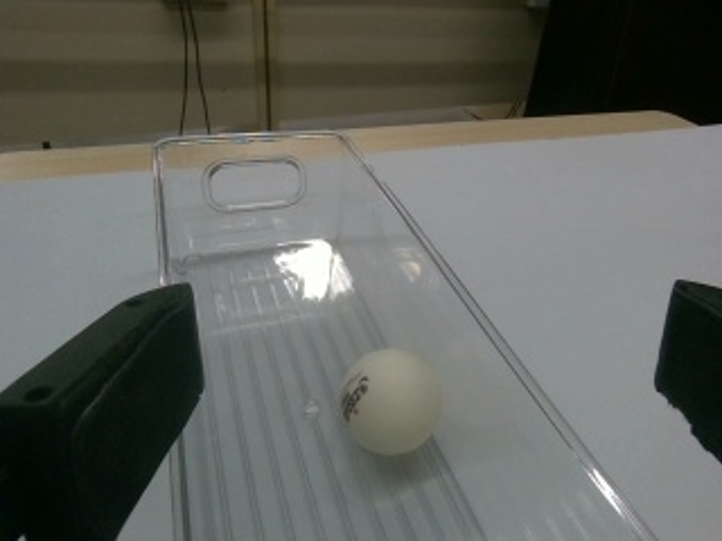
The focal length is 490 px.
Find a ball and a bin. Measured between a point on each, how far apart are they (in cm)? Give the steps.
Ball: pixel (391, 400), depth: about 17.8 cm
Bin: pixel (240, 181), depth: about 36.0 cm
Difference across the image: about 15.5 cm
Depth difference = 36.0 - 17.8 = 18.2 cm
Distance = sqrt(difference across the image^2 + depth difference^2) = sqrt(15.5^2 + 18.2^2) = 23.9 cm
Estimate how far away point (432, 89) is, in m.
1.653
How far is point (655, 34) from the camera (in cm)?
120.7
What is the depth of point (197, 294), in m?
0.268
